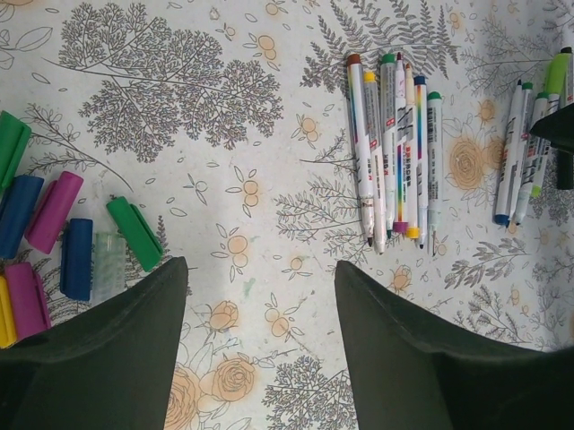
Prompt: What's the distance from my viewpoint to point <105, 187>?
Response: ~20.4 centimeters.

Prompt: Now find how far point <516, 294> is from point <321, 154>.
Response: ~23.0 centimeters.

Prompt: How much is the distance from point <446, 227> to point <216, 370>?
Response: ~20.9 centimeters.

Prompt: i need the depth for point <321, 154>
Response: ~26.6 centimeters.

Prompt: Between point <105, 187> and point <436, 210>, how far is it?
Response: ~23.3 centimeters.

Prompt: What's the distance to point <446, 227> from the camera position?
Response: ~31.6 centimeters.

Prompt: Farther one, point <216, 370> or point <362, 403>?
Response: Point <216, 370>.

